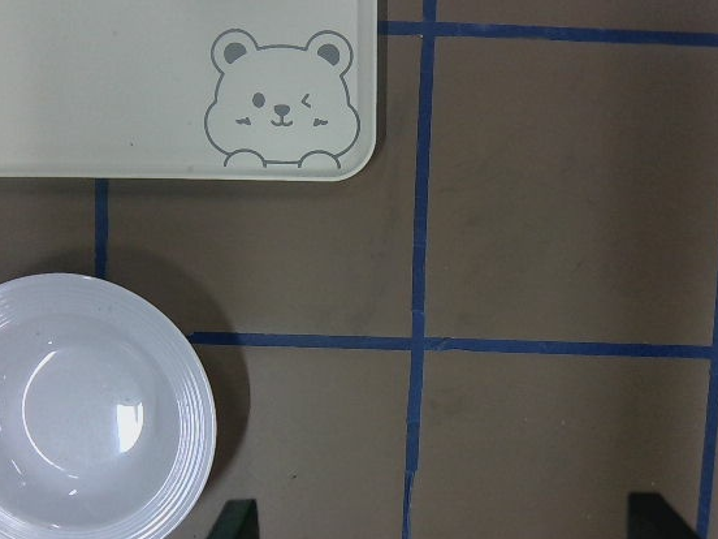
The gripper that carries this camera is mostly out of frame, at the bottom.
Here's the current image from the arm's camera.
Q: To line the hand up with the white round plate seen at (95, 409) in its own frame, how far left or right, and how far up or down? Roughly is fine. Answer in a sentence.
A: You'd move 244 mm to the left and 61 mm down.
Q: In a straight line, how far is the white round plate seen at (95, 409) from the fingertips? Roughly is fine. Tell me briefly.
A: 393 mm.
